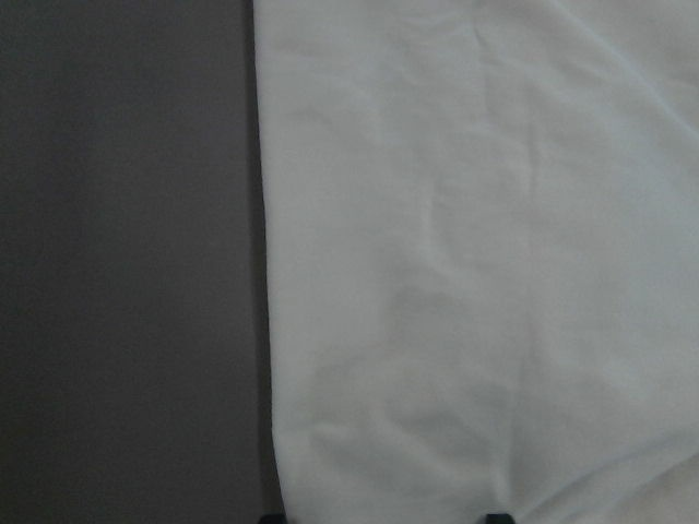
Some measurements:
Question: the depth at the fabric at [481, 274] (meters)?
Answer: 0.182 m

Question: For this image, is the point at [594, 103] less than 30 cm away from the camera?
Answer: yes

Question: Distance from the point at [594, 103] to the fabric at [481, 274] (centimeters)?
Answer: 8.2 cm

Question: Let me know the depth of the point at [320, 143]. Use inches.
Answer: 7.1 in

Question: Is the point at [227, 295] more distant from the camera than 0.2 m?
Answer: no

